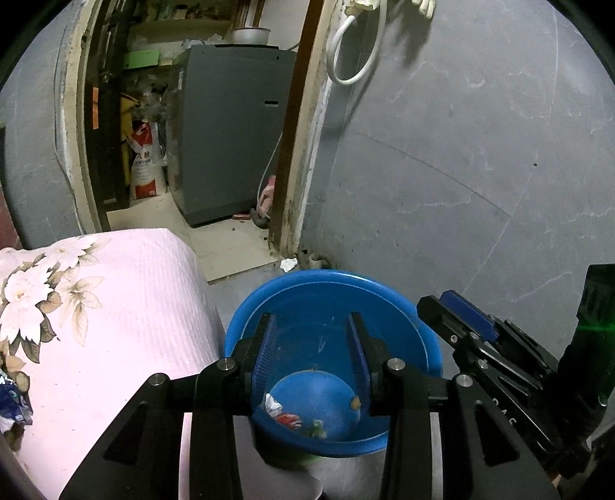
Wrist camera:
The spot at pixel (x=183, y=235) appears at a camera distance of 102.3 cm.
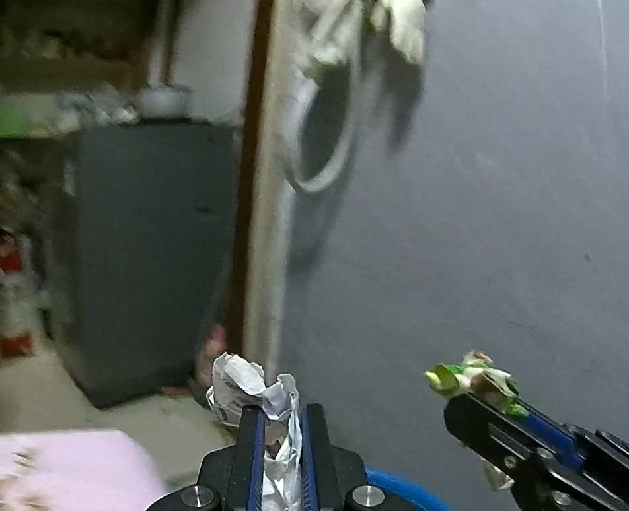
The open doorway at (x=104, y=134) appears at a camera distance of 92.0 cm.
